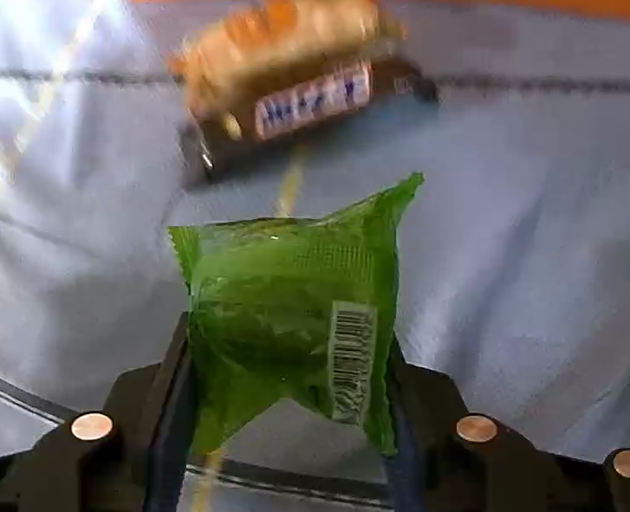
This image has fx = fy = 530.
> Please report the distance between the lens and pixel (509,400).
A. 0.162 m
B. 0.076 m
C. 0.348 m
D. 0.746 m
A.
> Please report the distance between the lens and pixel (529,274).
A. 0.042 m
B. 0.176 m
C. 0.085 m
B.
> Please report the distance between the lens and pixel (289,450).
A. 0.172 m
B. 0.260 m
A.
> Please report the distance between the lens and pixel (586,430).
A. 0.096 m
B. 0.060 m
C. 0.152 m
C.
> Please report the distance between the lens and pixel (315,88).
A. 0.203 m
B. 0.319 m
A.
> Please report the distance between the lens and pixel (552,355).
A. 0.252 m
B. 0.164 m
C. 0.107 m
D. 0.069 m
B.
